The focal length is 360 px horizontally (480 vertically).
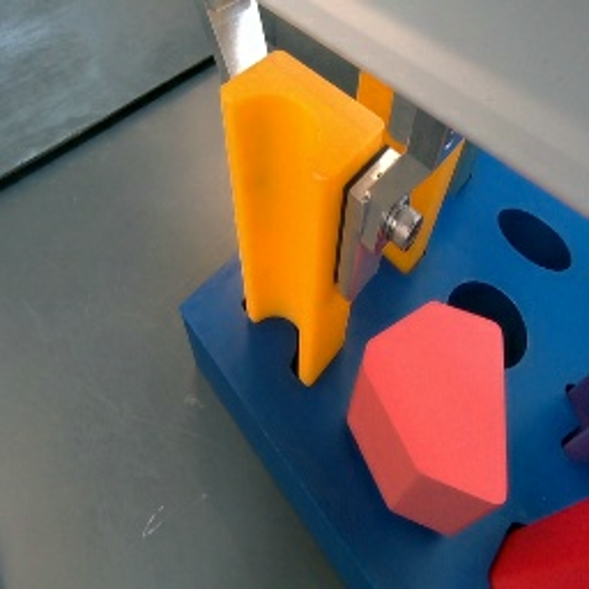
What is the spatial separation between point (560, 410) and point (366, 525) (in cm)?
10.7

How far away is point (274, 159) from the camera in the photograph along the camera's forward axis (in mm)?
135

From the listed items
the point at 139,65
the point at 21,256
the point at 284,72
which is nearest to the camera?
the point at 284,72

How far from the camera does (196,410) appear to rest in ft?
0.738

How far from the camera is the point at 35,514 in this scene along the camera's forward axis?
197mm

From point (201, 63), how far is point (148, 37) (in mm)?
56

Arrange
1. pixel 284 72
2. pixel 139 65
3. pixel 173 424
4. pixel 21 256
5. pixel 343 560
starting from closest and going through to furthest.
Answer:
pixel 284 72 < pixel 343 560 < pixel 173 424 < pixel 21 256 < pixel 139 65

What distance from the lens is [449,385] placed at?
12.5 cm

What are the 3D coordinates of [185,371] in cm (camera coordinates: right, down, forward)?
(-6.8, 3.8, 23.7)

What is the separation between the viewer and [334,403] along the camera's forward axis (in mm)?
175

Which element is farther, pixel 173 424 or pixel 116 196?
pixel 116 196

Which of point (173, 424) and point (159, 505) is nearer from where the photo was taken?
point (159, 505)

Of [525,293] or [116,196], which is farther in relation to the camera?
[116,196]

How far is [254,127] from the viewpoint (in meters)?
0.126

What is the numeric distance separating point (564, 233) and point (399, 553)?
18.9cm

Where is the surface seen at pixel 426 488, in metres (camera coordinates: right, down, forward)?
(0.046, 0.048, 0.118)

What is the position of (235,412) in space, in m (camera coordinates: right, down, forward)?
(-0.029, 0.050, 0.203)

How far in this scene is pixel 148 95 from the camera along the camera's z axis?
1.216 ft

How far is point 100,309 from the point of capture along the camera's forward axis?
0.843 feet

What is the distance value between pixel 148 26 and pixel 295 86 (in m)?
0.324

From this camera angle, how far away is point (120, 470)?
20.8 centimetres

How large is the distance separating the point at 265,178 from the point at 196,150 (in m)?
0.220

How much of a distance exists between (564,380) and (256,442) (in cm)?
16.1
